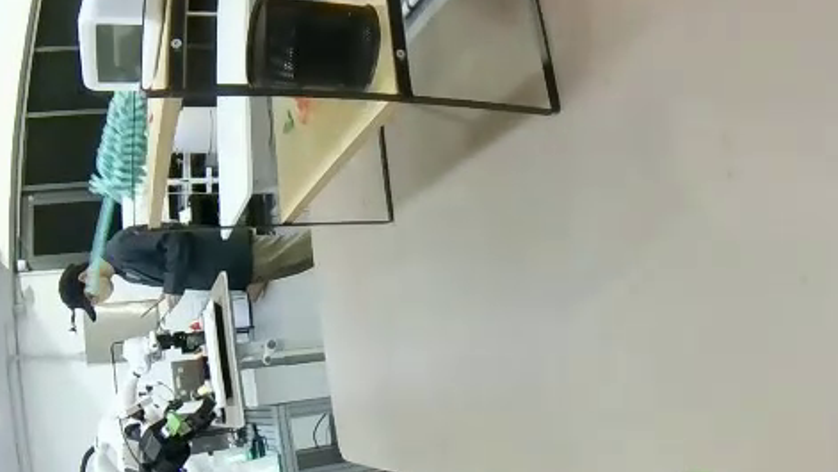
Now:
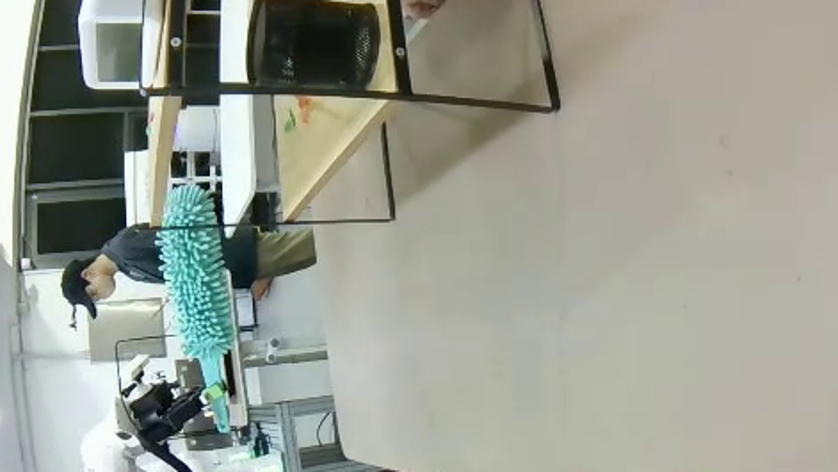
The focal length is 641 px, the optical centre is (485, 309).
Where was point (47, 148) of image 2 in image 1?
[43, 149]
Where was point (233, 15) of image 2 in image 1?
[231, 14]
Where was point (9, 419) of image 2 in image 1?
[6, 421]
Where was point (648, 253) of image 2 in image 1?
[648, 256]
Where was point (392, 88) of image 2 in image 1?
[391, 90]
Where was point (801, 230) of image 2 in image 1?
[801, 233]
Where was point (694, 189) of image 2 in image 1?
[694, 192]
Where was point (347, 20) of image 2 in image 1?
[347, 21]
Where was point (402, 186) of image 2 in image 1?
[401, 188]
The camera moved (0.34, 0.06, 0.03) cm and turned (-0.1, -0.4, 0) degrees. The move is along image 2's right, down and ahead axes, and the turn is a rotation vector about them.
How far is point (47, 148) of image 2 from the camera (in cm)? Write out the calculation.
In image 1: (43, 149)
Lens distortion: too large to triangulate
Estimated depth ≈ 461.9 cm
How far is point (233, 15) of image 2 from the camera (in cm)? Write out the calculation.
In image 1: (231, 14)
Lens distortion: too large to triangulate
Estimated depth ≈ 195.0 cm
